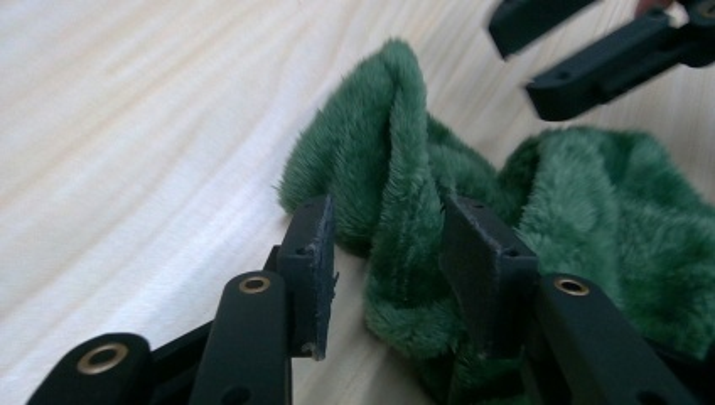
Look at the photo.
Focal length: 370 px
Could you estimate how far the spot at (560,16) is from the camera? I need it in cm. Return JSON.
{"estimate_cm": 13.7}
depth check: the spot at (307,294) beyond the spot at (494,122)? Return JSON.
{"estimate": false}
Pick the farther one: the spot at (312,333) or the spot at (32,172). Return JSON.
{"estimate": "spot at (32,172)"}
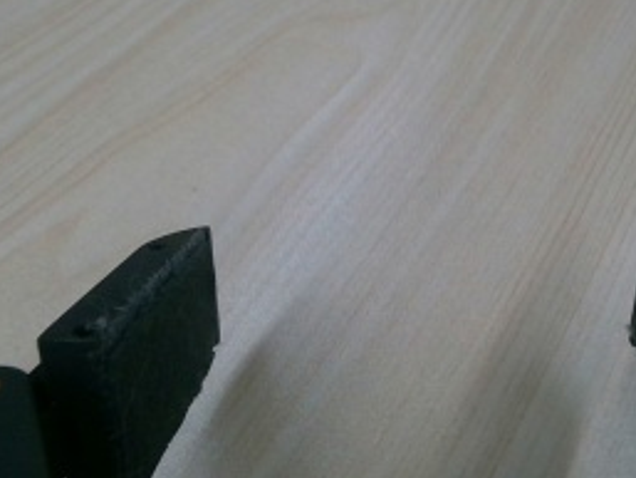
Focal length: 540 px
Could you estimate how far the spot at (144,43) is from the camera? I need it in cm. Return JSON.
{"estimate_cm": 16.4}
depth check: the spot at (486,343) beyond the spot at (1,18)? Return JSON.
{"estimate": false}
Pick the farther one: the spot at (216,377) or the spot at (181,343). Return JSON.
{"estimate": "spot at (216,377)"}
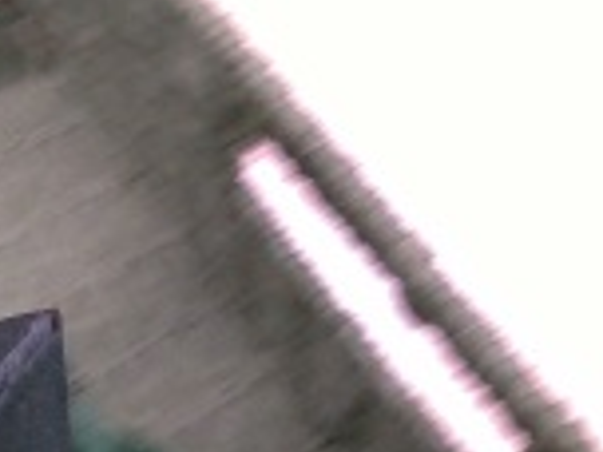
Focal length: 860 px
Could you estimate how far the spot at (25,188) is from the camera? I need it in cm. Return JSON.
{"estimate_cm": 26.8}
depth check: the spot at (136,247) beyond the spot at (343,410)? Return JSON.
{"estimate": true}
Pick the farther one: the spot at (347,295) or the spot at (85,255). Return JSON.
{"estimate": "spot at (85,255)"}
